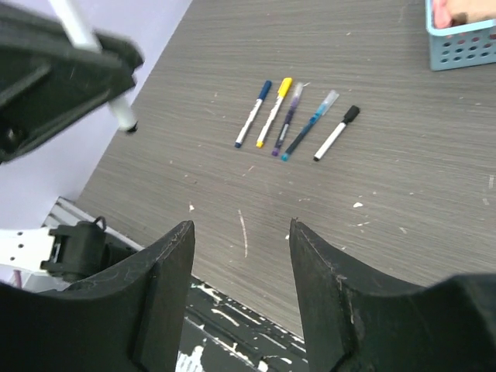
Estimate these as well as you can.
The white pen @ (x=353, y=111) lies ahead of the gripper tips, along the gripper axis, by 30.4 centimetres.
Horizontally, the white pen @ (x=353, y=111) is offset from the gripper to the right.
